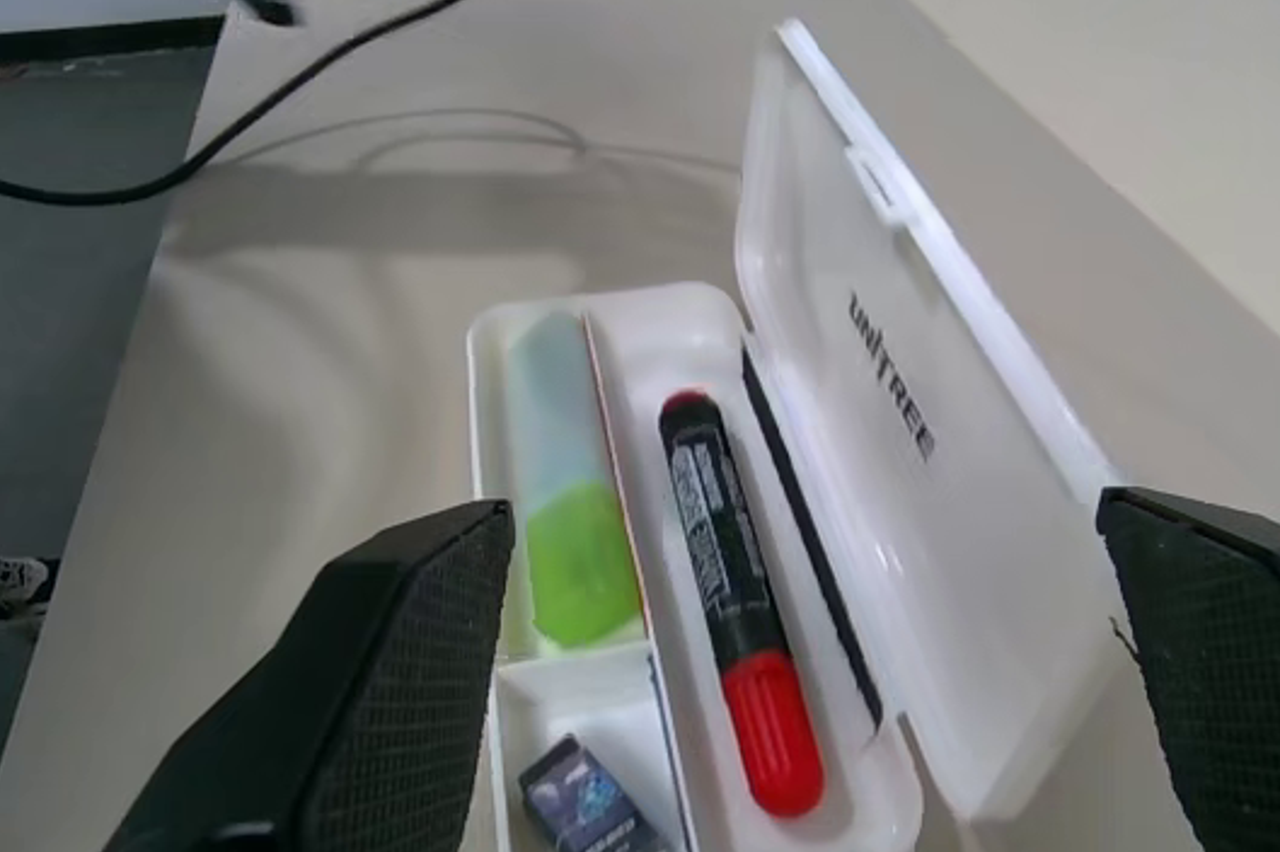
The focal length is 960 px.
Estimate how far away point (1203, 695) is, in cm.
8.1
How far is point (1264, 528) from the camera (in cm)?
8.2
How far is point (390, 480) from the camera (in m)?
0.270
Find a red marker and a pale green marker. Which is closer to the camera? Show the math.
Red marker: pixel (758, 676), depth ≈ 20.7 cm
Pale green marker: pixel (564, 487), depth ≈ 25.0 cm
Depths: 20.7 < 25.0
Answer: red marker
